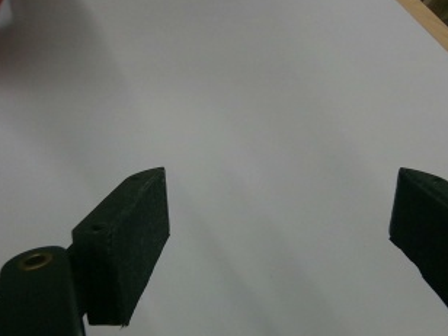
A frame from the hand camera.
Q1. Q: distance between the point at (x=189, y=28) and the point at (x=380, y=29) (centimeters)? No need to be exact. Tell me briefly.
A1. The straight-line distance between the point at (x=189, y=28) and the point at (x=380, y=29) is 21 centimeters.

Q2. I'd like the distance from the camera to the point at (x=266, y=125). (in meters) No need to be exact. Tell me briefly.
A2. Looking through the camera, the point at (x=266, y=125) is about 0.24 meters away.

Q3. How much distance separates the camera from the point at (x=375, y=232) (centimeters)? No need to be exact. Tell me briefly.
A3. Looking through the camera, the point at (x=375, y=232) is about 22 centimeters away.

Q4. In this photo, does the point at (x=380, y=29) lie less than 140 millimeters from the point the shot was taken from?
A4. No

